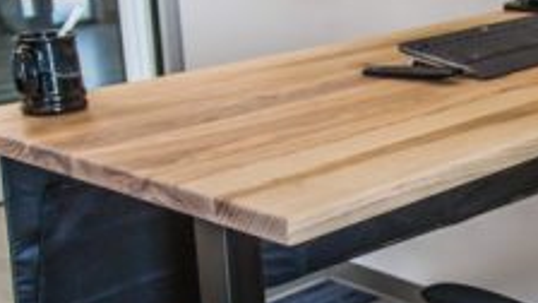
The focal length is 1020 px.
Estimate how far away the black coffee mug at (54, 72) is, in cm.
147.7
